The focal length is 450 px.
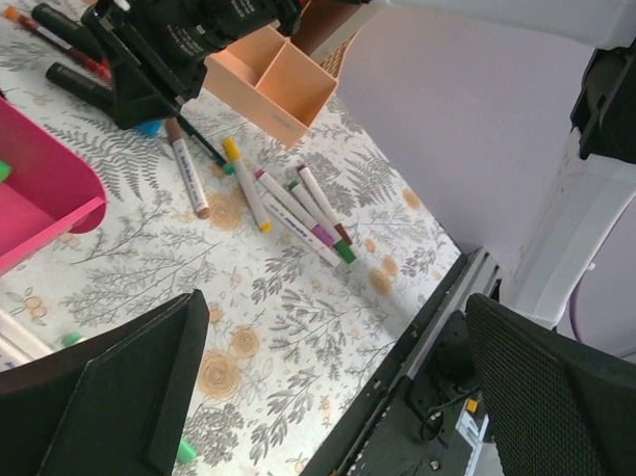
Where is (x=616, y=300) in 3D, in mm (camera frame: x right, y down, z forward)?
(507, 107, 729)

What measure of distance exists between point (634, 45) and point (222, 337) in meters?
0.374

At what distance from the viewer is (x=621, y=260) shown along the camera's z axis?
699 millimetres

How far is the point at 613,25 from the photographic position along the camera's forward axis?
0.272m

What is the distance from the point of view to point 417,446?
463 mm

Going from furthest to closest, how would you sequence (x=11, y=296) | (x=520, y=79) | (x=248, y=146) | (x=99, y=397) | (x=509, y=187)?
(x=509, y=187) > (x=520, y=79) > (x=248, y=146) > (x=11, y=296) > (x=99, y=397)

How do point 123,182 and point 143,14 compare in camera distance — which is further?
point 123,182

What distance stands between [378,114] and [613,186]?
53.4 cm

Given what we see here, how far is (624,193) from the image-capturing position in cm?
32.9

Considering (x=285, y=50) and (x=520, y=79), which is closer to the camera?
(x=285, y=50)

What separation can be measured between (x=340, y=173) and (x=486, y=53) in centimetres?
30.7

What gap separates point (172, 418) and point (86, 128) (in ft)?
1.260

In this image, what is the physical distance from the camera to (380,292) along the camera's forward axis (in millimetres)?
562

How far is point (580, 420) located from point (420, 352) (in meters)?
0.483

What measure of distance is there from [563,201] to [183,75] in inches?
13.27

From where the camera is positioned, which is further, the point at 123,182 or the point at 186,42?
the point at 123,182

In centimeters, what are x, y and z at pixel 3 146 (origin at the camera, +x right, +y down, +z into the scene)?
(-16.3, -4.8, 23.8)

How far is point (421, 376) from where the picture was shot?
0.512 m

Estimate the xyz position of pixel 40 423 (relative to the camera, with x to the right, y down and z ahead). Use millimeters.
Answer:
(-42, 28, 69)

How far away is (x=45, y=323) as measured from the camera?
1.050ft

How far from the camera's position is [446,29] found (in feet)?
2.313

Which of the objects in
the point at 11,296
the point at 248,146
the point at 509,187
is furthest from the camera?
the point at 509,187

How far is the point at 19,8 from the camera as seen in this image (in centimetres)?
45.2
